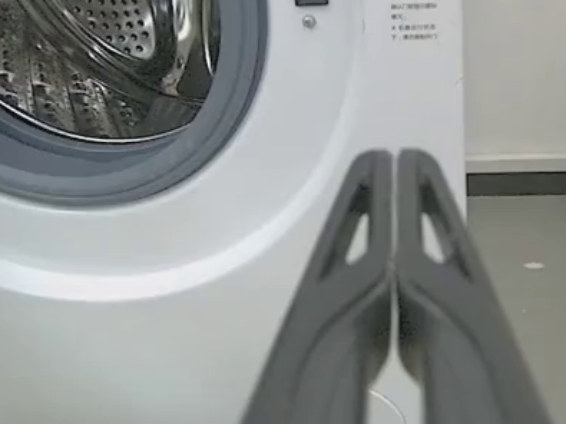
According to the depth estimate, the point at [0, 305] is 0.647 meters from the camera.
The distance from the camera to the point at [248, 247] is 0.567 meters.
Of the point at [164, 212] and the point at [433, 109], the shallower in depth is the point at [433, 109].
